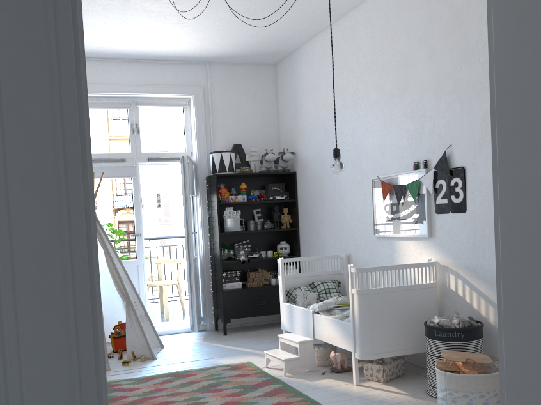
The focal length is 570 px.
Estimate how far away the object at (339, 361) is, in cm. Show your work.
Edges: (330, 368), (351, 368)
Real span: about 16.1 cm
Span in pixels = 351 - 330 = 21 px
Distance from the camera = focal length * real span / span in pixels = 570 * 16.1 / 21 = 437.0 cm
